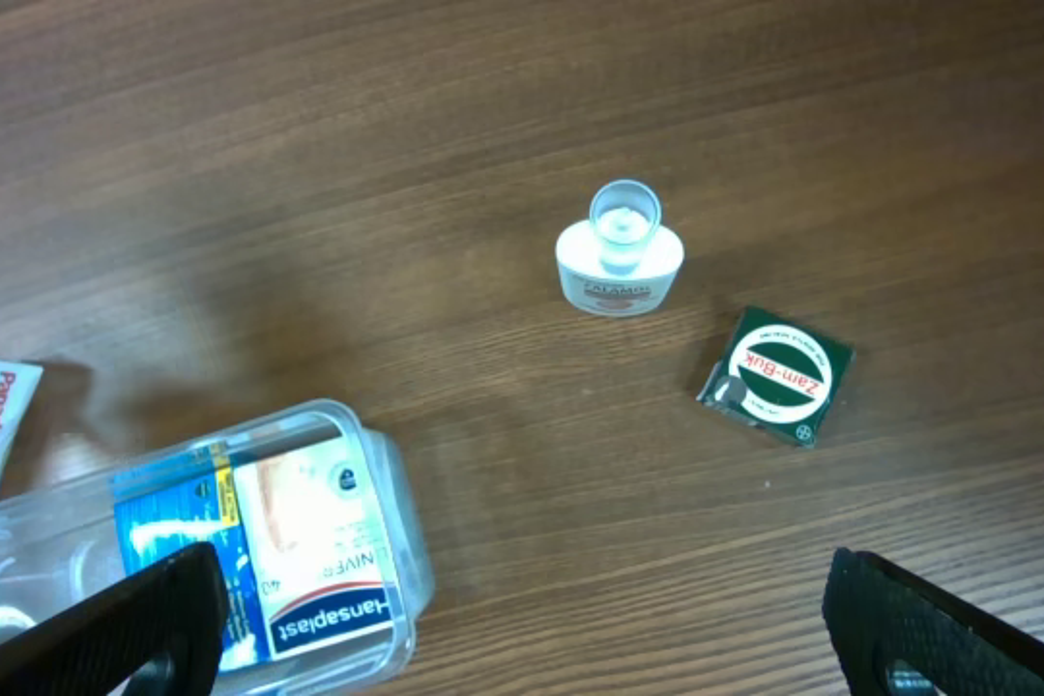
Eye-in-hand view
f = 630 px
Q1. Toward the dark green square Zam-Buk packet: must the container at (x=318, y=538) shift left or right in the frame?
A1. right

Q2. Quick one: the dark green square Zam-Buk packet narrower than 0.03m?
A2. no

Q3. In the camera view, which way is the container at (x=318, y=538) from the small white-capped bottle: left or right?
A3. left

Q4. To land on the dark green square Zam-Buk packet, should the small white-capped bottle move up or down on screen?
A4. down

Q5. Toward the small white-capped bottle, does the container at (x=318, y=538) need to move up or down in the image?
A5. up

